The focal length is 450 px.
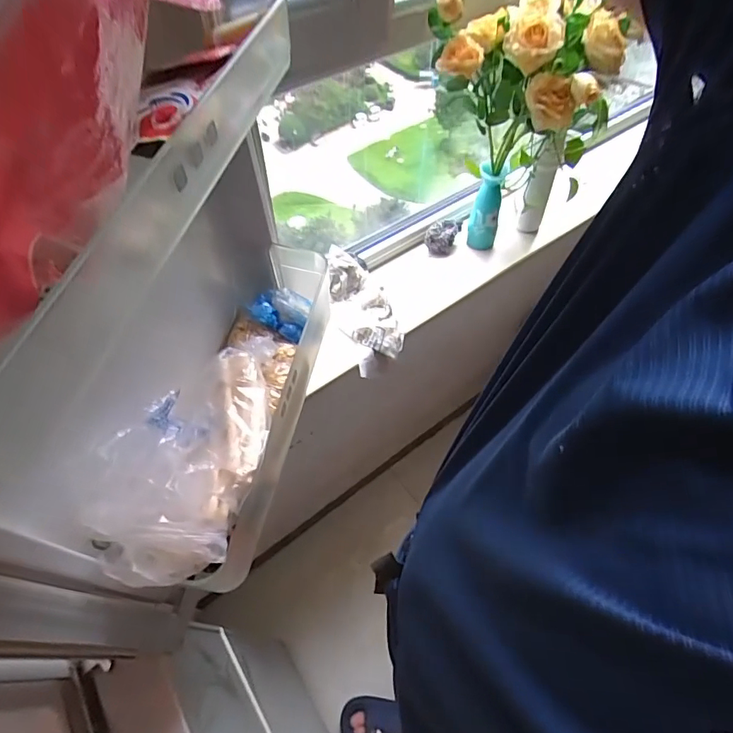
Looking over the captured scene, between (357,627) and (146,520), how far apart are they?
3.778ft

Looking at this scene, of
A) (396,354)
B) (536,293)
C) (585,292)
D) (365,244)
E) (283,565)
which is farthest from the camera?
(283,565)

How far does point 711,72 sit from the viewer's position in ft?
0.717

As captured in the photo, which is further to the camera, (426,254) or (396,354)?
(426,254)

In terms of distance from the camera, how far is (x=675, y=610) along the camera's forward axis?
0.529 ft

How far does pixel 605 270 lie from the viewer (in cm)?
27.4

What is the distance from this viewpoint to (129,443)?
394mm

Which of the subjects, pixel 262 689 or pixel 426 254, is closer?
pixel 426 254

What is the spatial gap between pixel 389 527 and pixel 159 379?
115.8 cm

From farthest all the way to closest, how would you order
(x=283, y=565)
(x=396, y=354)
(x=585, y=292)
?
1. (x=283, y=565)
2. (x=396, y=354)
3. (x=585, y=292)

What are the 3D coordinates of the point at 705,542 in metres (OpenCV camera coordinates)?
(0.120, 0.062, 0.160)

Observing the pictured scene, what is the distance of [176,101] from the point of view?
296 millimetres

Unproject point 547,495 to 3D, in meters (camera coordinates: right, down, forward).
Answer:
(0.096, 0.069, 0.240)

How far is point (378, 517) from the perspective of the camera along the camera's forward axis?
1453 mm

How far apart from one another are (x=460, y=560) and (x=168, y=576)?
228 millimetres

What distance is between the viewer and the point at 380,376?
890 mm

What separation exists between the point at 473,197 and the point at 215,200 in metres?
0.685

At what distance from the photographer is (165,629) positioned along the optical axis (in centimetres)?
43.8

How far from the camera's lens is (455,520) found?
1.118 feet

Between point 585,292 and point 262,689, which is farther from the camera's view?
point 262,689

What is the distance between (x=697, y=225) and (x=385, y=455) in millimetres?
1250

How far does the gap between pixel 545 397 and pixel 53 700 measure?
0.506 meters

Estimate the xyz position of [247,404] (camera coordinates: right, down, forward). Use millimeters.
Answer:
(-111, 35, 422)
